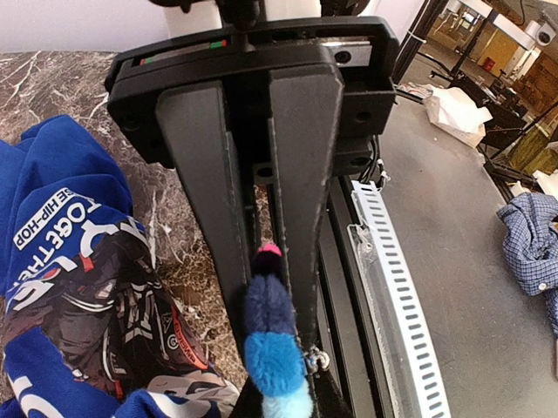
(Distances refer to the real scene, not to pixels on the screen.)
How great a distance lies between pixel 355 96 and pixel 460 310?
0.326 meters

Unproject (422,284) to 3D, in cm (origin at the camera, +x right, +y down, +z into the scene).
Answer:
(17.1, 8.9, 30.9)

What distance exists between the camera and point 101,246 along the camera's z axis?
17.1cm

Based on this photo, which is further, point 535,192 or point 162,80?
point 535,192

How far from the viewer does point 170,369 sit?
15.7 centimetres

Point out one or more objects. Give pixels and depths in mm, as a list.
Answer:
- brooch (275,366): 61 mm

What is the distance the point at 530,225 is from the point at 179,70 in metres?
0.562

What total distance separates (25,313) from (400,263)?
1.123ft

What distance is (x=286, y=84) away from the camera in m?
0.073

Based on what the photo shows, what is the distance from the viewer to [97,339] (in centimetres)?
12.1

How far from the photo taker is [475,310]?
306 millimetres

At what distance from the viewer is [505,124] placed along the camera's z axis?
2.623 m

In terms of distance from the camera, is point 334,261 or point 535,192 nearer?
point 334,261

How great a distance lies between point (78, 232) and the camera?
6.97 inches

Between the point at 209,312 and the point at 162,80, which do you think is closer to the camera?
the point at 162,80

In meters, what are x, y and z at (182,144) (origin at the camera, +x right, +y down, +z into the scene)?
(-0.024, -0.016, 0.075)

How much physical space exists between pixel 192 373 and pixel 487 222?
51.4cm

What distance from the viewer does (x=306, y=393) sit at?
0.202 ft
